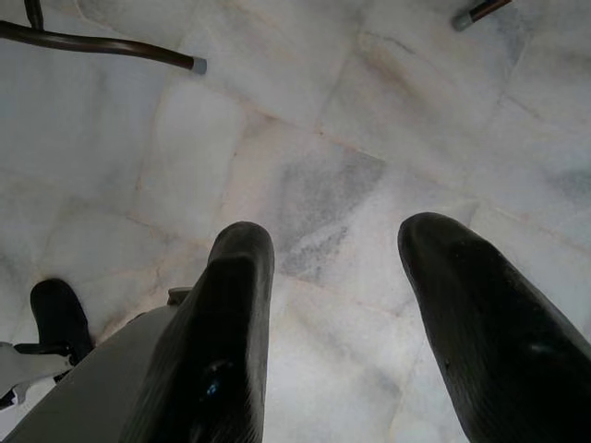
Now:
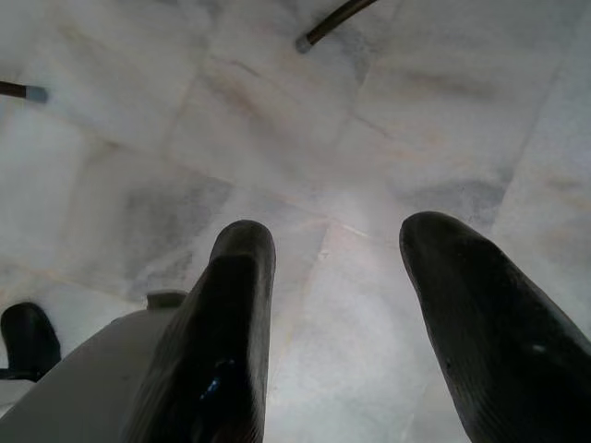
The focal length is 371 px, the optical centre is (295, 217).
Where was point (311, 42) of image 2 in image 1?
[473, 20]
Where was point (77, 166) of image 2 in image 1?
[233, 139]
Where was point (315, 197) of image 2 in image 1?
[465, 176]
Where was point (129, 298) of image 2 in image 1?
[284, 271]
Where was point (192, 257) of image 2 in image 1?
[345, 232]
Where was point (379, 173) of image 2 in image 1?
[529, 155]
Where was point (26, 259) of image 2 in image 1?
[184, 230]
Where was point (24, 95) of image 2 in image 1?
[190, 66]
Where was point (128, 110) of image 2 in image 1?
[285, 84]
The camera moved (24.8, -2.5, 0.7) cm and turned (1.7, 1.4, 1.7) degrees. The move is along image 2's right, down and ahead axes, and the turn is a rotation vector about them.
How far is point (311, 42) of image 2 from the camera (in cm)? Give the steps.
Match in image 1: (473, 20)
Lens distortion: small
Without the rotation = (473, 20) rotated by (-1.7, -1.4, -1.7) degrees = (454, 31)
Parallax in x = 454 − 311 = 143 px
Pixels from centre = 454 − 295 = 159 px
Depth = (focal length × move right − pixels from centre × move ahead) / parallax = (371 × 24.8 − 159 × 0.7) / 143 = (9200.8 − 111.3) / 143 = 9089.5 / 143 = 63.6 cm
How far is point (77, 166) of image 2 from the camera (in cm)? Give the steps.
Match in image 1: (233, 139)
Lens distortion: small
Without the rotation = (233, 139) rotated by (-1.7, -1.4, -1.7) degrees = (222, 152)
Parallax in x = 222 − 77 = 145 px
Pixels from centre = 222 − 295 = -73 px
Depth = (focal length × move right − pixels from centre × move ahead) / parallax = (371 × 24.8 − (-73) × 0.7) / 145 = (9200.8 − (-51.1)) / 145 = 9251.9 / 145 = 63.8 cm
